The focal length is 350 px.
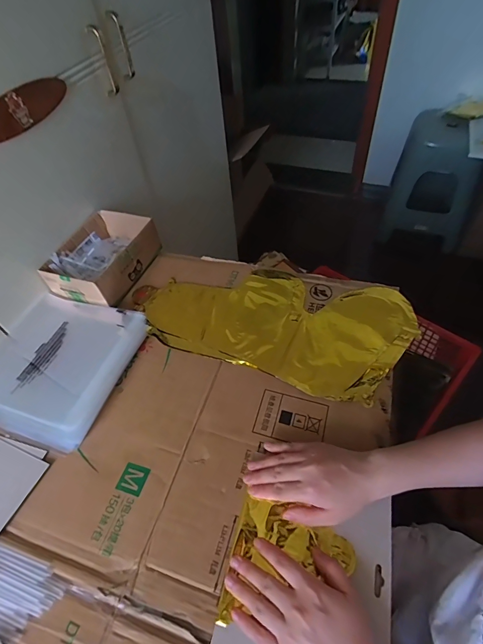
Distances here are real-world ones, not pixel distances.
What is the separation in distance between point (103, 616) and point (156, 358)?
1.025 ft

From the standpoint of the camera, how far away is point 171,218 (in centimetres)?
140.5

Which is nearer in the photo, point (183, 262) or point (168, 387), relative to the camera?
point (168, 387)

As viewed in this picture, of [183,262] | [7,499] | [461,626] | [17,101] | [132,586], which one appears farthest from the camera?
[183,262]

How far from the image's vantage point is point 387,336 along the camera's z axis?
55.9 centimetres

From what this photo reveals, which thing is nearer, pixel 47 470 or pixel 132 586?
pixel 132 586

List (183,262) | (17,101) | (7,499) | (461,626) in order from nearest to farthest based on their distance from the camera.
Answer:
(461,626), (7,499), (17,101), (183,262)

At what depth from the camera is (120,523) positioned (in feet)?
1.35

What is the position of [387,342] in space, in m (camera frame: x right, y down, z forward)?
(0.227, 0.032, 0.549)

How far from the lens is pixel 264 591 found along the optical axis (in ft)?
1.15

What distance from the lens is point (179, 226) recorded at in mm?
1438

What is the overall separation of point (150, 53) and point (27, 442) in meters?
1.08

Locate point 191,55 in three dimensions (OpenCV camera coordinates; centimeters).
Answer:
(-14.4, -76.0, 100.7)

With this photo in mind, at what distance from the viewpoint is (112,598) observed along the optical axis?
0.37m

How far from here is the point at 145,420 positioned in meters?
0.49

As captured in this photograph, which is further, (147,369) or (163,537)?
(147,369)

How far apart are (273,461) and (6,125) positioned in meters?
0.58

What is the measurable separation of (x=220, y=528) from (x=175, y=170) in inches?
47.20

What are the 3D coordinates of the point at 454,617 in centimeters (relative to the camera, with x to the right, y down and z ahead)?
(19.2, 26.7, 31.8)

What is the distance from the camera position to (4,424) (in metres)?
0.49

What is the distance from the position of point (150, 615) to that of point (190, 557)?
0.201 ft

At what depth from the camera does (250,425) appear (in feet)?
1.56

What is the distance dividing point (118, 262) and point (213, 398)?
0.955 feet
